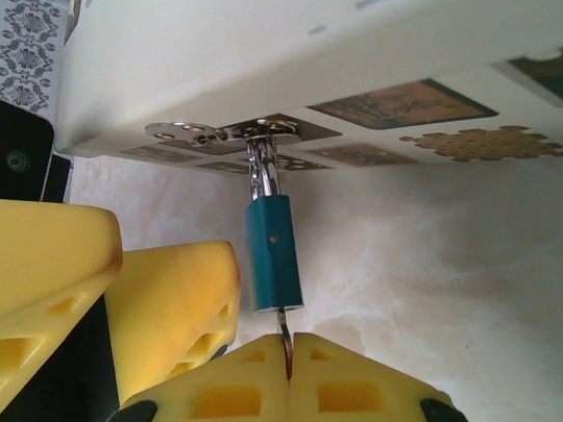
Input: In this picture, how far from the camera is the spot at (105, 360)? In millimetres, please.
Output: About 131 mm.
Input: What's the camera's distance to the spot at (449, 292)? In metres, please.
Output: About 0.114 m.
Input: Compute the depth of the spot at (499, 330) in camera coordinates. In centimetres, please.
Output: About 10.3 cm.
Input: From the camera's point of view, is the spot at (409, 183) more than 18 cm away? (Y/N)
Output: N.
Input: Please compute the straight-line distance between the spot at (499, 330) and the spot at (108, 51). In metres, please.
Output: About 0.123 m.
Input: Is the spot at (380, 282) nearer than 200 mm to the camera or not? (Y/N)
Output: Y.
